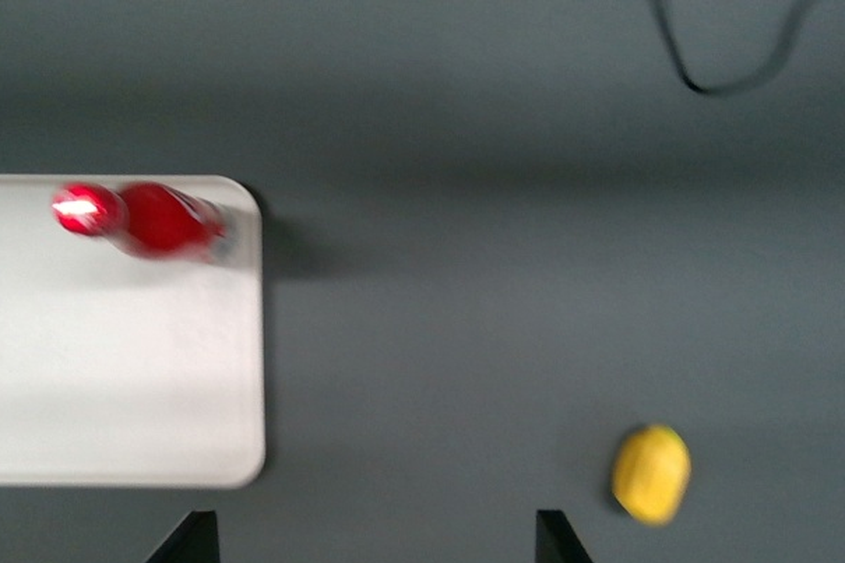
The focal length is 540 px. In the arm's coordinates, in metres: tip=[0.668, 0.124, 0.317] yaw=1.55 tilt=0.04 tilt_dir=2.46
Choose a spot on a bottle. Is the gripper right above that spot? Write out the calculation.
Bottle: at (151, 220)
Going straight down, the gripper lands at: (386, 362)
Offset right in the picture ≈ -0.140 m
Offset up in the picture ≈ 0.110 m
Picture right, in the arm's axes = (cos(yaw), sin(yaw)) = (cos(1.55), sin(1.55)) = (0.021, 1.000)
Picture up, in the arm's axes = (-sin(yaw), cos(yaw)) = (-1.000, 0.021)
Move = offset right × picture right + offset up × picture up = -0.140 × (0.021, 1.000) + 0.110 × (-1.000, 0.021) = (-0.113, -0.138) m
New position = tip + move = (0.668, 0.124) + (-0.113, -0.138) = (0.555, -0.014) m
Length of the move = √((-0.113)² + (-0.138)²) = 0.178 m
Lined up (within 0.02 m)? 0.178 ≥ 0.02, so no
